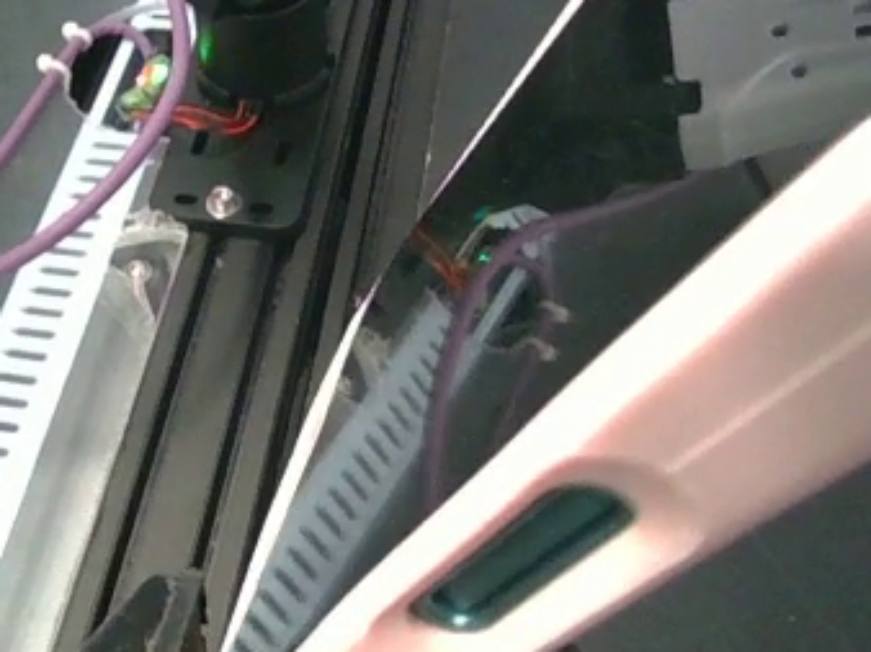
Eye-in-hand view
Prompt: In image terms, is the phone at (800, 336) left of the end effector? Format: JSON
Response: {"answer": false}

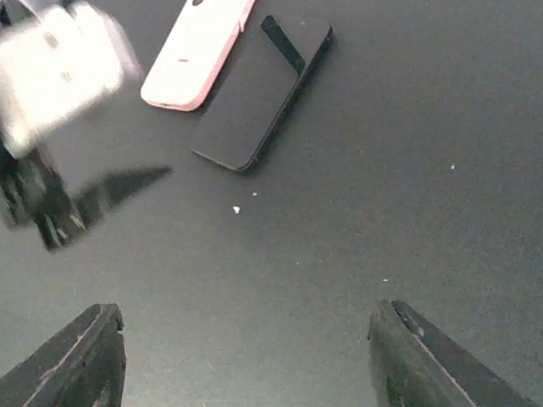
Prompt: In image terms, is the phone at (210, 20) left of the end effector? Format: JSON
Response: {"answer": true}

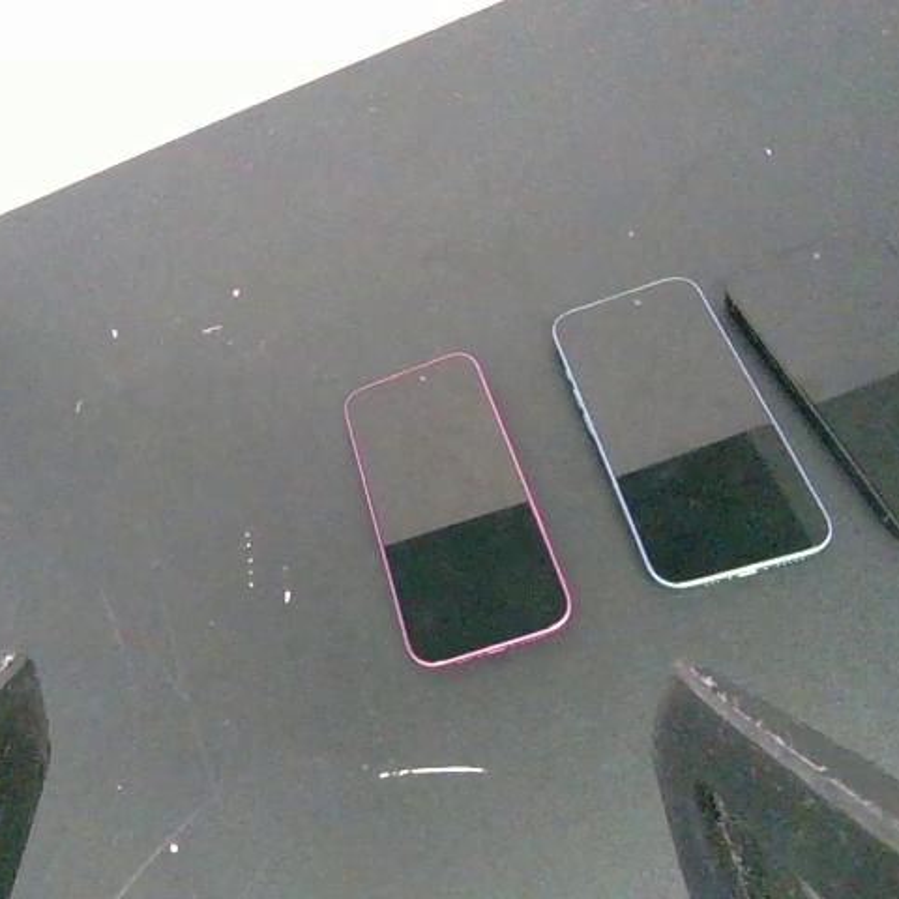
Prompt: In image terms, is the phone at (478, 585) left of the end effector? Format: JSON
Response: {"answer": false}

